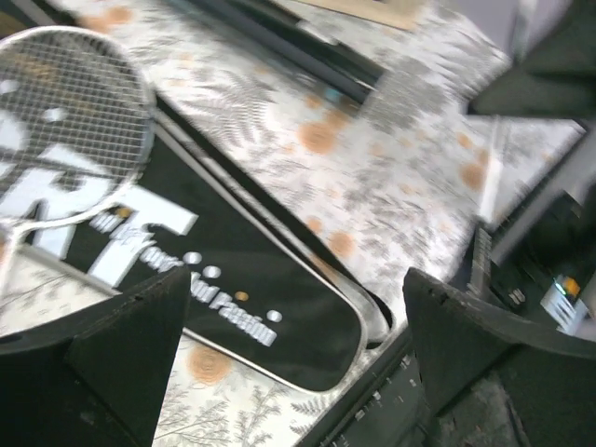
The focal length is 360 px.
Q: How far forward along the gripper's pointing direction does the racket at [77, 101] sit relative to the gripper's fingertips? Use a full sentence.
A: For the fingertips to be even with the racket at [77, 101], the arm must advance 28.1 cm.
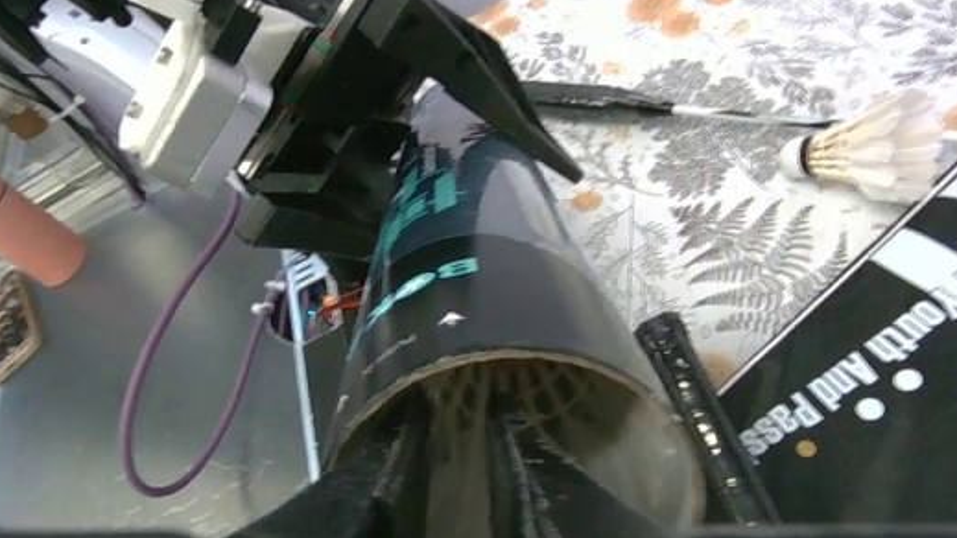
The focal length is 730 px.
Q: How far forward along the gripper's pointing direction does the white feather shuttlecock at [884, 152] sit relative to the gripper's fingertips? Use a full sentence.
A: For the fingertips to be even with the white feather shuttlecock at [884, 152], the arm must advance 24.1 cm.
